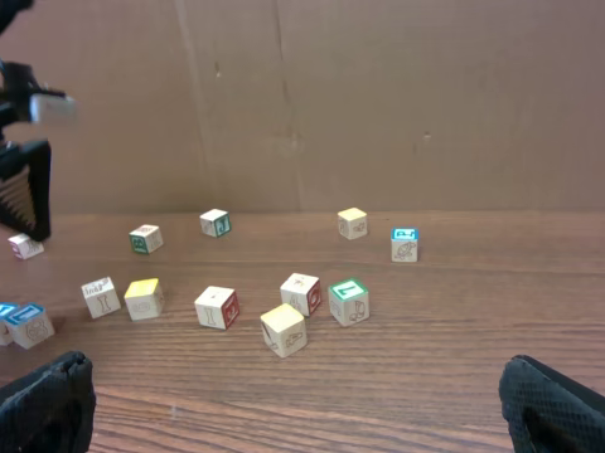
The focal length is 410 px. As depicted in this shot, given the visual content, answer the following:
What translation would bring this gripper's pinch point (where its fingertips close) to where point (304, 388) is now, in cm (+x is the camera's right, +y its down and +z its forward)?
(0.1, 9.5, 23.3)

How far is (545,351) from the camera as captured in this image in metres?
0.334

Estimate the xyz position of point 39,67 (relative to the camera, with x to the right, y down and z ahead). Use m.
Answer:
(-0.432, -0.262, 0.669)

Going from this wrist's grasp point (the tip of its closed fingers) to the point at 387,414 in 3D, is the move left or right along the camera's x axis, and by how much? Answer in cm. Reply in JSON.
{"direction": "right", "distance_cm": 6.1}

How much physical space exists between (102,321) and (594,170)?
64.2 cm

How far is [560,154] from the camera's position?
543 millimetres

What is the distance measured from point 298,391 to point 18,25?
28.08 inches

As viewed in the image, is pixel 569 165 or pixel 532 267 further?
pixel 569 165

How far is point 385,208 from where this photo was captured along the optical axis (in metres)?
0.629

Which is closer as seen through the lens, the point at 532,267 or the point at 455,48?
the point at 532,267

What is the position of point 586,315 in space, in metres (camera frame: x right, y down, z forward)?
(0.259, 0.081, 0.367)

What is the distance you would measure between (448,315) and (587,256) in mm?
200

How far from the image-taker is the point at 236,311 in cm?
42.3

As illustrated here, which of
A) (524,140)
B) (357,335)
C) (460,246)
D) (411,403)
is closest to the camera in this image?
(411,403)

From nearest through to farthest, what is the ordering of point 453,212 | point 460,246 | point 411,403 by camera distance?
point 411,403 → point 460,246 → point 453,212

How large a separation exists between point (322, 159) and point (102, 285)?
0.343m

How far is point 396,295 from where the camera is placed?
0.427 meters

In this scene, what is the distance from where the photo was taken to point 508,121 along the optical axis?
1.770ft

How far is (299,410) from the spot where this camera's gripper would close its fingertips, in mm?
239

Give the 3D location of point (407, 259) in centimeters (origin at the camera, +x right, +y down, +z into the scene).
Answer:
(12.5, 4.0, 48.4)

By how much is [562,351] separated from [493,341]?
53mm

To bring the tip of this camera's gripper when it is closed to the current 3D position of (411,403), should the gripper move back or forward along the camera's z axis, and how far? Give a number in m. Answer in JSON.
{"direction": "forward", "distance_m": 0.209}

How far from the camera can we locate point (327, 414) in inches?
11.92

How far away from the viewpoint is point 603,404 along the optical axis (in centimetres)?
6.9

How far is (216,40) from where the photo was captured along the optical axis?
22.75 inches

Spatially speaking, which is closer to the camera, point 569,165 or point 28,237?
point 28,237

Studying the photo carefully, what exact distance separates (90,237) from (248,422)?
0.479 metres
